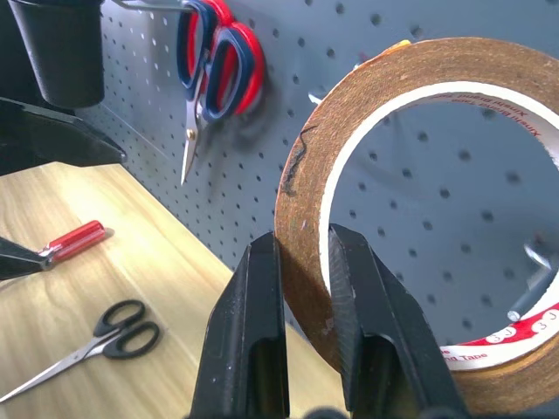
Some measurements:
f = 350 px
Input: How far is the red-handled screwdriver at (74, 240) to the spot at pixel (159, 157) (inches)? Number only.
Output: 5.6
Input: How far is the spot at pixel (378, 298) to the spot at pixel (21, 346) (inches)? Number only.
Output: 15.2
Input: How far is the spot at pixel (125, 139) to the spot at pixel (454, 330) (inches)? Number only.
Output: 18.4
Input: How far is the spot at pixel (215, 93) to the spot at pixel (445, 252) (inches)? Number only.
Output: 8.0
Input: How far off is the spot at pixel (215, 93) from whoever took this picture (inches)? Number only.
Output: 10.7
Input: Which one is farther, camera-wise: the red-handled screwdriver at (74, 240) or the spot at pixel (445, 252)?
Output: red-handled screwdriver at (74, 240)
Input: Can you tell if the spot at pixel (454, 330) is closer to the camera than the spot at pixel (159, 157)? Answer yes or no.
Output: Yes
